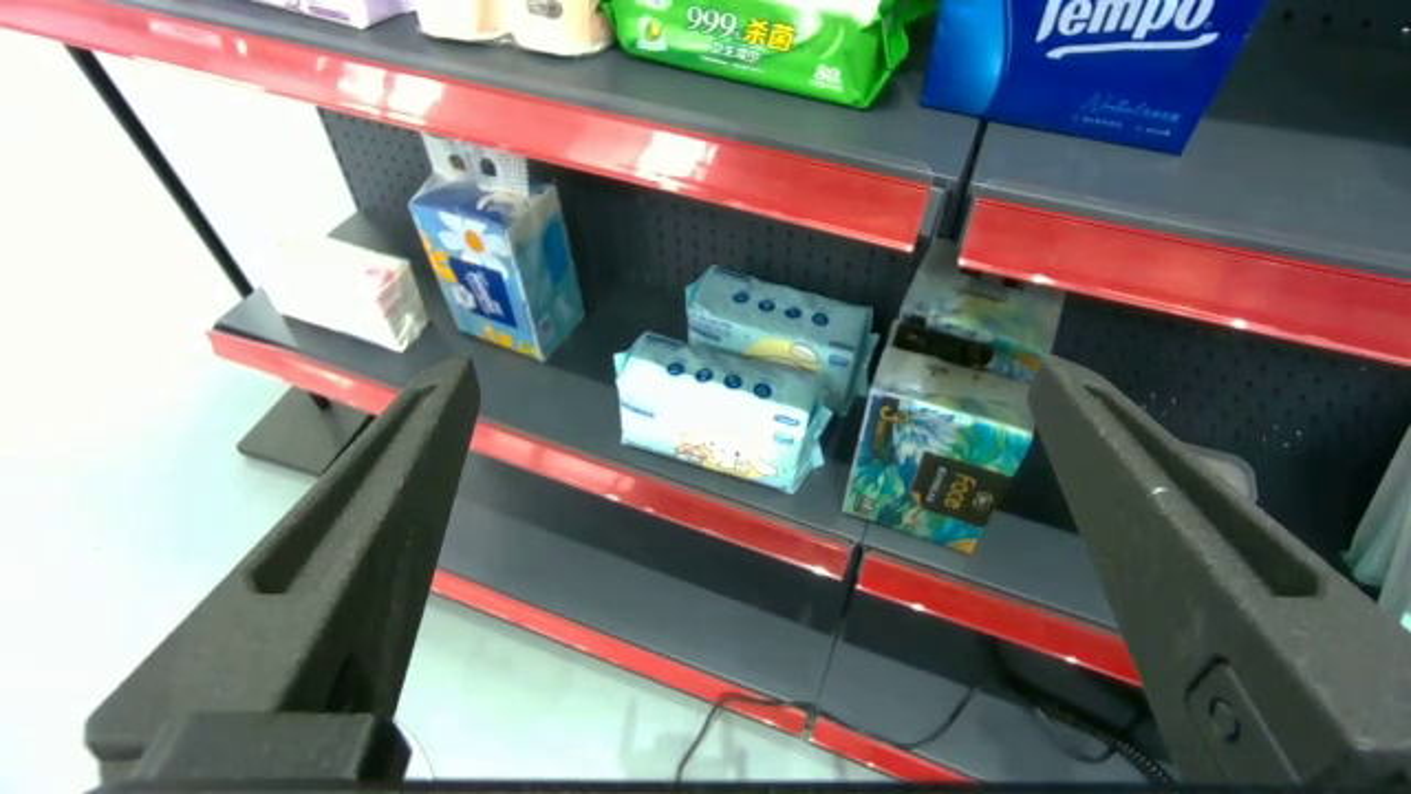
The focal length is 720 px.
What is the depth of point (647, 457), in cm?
75.5
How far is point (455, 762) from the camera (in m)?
1.018
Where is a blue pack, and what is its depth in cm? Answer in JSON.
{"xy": [1099, 69], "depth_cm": 40.8}
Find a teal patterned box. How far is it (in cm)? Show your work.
Location: (949, 422)
Edge pixels: (867, 414), (1018, 464)
Size in the image = sqrt((1018 - 867)^2 + (464 - 414)^2) = 159 px
Real size: about 12.5 cm
Depth = focal length * real size / size in the image = 720 * 12.5 / 159 = 56.6 cm
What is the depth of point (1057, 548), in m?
0.701
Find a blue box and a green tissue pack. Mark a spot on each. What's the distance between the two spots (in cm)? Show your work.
Blue box: pixel (492, 232), depth: about 72.9 cm
Green tissue pack: pixel (816, 47), depth: about 44.6 cm
Gap across the image: about 28.9 cm
Depth gap = 72.9 - 44.6 = 28.3 cm
Distance = sqrt(gap across the image^2 + depth gap^2) = sqrt(28.9^2 + 28.3^2) = 40.4 cm
